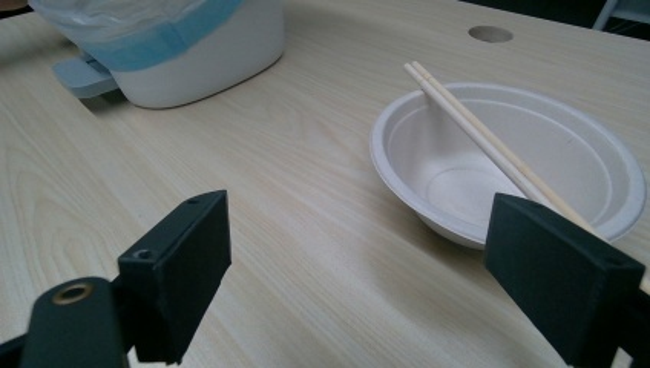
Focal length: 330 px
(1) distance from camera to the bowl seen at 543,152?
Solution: approx. 8.2 in
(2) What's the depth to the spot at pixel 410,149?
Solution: approx. 8.5 in
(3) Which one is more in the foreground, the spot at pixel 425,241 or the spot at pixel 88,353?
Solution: the spot at pixel 88,353
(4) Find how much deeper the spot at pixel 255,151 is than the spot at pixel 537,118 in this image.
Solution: approx. 1.7 in
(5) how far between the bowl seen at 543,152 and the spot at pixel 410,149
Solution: approx. 3.2 in
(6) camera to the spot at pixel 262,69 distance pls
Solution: approx. 13.2 in
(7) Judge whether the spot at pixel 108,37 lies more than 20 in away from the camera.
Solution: no
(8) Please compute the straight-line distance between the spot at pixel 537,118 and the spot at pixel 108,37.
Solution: approx. 11.3 in
